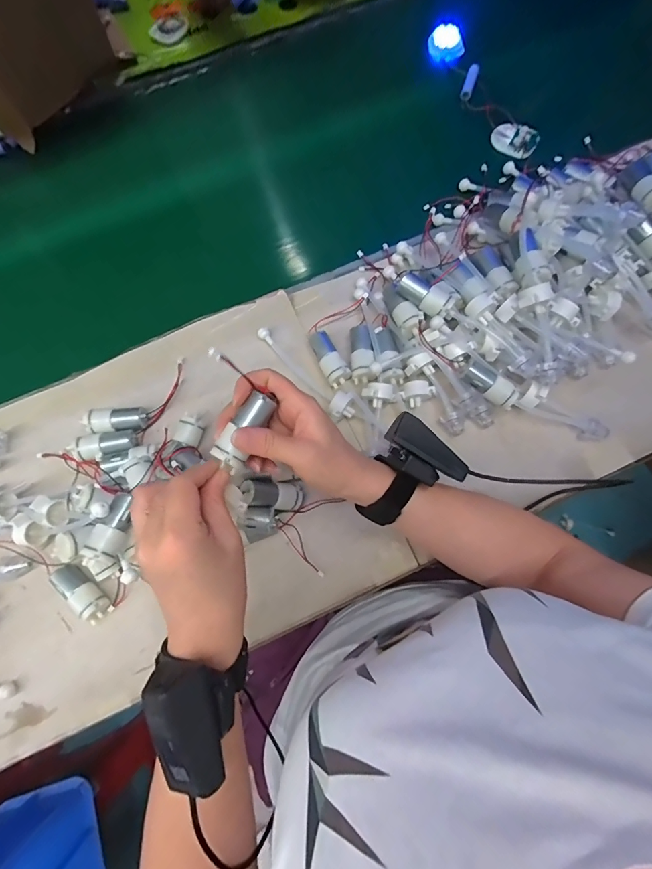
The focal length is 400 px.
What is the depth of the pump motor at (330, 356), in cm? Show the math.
Opposite edges: (312, 332), (343, 384)
Actual size ≈ 6.7 cm
Apparent size = √((343 − 312)² + (384 − 332)²) = 61 px
Depth = focal length × actual size / apparent size = 400 × 6.7 / 61 = 43.9 cm
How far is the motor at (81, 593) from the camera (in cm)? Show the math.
Opposite edges: (59, 566), (102, 618)
Actual size ≈ 6.6 cm
Apparent size = √((102 − 59)² + (618 − 566)²) = 67 px
Depth = focal length × actual size / apparent size = 400 × 6.6 / 67 = 39.4 cm
